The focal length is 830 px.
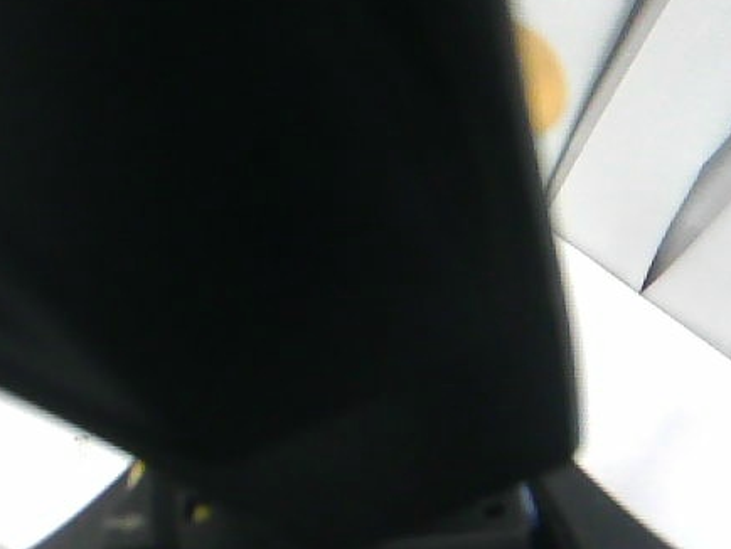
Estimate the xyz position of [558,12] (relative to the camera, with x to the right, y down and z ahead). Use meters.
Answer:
(0.100, -0.136, 0.434)

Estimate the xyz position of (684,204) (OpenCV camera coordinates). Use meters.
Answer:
(0.173, -0.038, 0.455)

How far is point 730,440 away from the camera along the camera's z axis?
467 millimetres

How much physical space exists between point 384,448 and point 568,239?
48.3 centimetres

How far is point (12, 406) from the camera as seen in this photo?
38.4 cm

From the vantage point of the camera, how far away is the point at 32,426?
0.38m

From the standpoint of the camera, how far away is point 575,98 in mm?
464

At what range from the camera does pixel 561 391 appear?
0.235 feet

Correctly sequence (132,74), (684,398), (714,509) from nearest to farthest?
1. (132,74)
2. (714,509)
3. (684,398)

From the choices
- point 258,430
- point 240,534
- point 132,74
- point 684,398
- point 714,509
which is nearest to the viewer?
point 132,74

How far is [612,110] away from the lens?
444mm

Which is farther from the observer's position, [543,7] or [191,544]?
[543,7]

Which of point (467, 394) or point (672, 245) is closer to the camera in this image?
point (467, 394)

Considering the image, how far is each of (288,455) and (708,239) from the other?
0.44 meters

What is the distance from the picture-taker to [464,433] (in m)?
0.07

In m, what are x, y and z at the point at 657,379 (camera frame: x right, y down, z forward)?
(0.168, 0.060, 0.482)

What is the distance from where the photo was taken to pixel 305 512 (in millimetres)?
70

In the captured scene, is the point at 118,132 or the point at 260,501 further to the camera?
the point at 260,501

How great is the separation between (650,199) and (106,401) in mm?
453

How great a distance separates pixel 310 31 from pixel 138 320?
0.73 inches

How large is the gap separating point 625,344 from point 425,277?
0.46m

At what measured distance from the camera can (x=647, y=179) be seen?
0.46 meters

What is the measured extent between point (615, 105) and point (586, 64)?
0.087 feet
